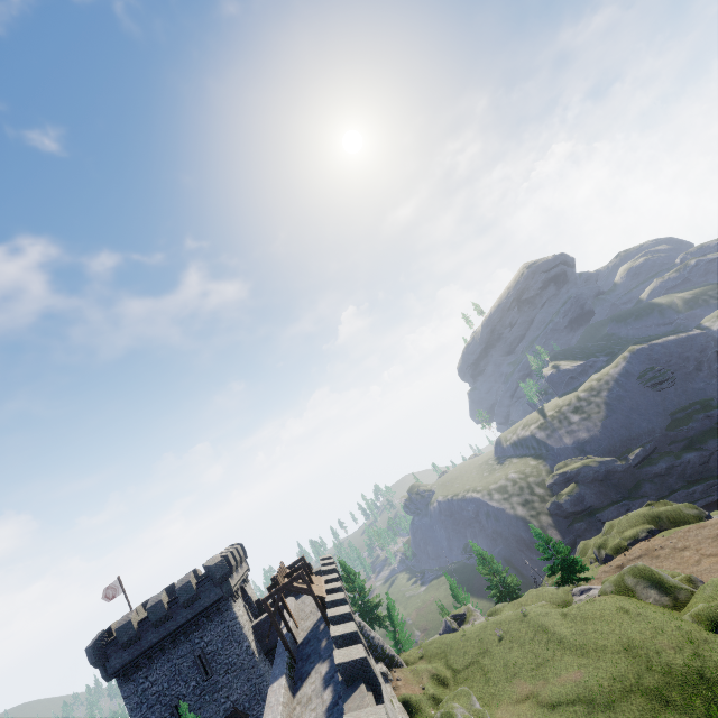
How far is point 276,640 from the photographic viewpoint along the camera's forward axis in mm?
33375

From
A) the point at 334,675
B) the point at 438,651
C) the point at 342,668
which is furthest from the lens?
the point at 438,651

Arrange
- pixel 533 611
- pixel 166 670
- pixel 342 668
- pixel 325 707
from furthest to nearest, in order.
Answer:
pixel 533 611
pixel 166 670
pixel 325 707
pixel 342 668

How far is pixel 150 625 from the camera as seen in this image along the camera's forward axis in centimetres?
3020

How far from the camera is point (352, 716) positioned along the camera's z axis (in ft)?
37.3

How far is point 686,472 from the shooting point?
247ft

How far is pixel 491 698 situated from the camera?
2778 cm

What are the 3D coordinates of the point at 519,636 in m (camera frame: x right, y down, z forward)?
(14.45, 24.92, 32.22)

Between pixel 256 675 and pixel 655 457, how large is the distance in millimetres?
89828

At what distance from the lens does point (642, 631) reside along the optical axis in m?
25.4

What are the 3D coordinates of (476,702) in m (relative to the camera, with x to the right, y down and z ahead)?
(8.67, 25.43, 26.55)

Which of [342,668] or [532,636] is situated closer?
[342,668]

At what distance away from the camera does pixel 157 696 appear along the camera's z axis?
2911 centimetres

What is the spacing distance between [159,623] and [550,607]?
35773mm

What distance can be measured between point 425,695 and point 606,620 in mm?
15765

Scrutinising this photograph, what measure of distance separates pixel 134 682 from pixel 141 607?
9.25m

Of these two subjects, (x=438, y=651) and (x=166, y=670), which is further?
(x=438, y=651)

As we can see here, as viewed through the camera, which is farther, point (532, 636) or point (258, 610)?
point (258, 610)

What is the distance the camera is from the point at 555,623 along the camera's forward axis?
3112 cm

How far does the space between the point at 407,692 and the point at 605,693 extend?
1496 cm

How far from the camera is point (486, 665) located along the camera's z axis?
31.4 meters

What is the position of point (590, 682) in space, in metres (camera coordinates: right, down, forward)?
(15.66, 21.88, 24.27)

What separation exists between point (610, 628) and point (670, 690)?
587 centimetres
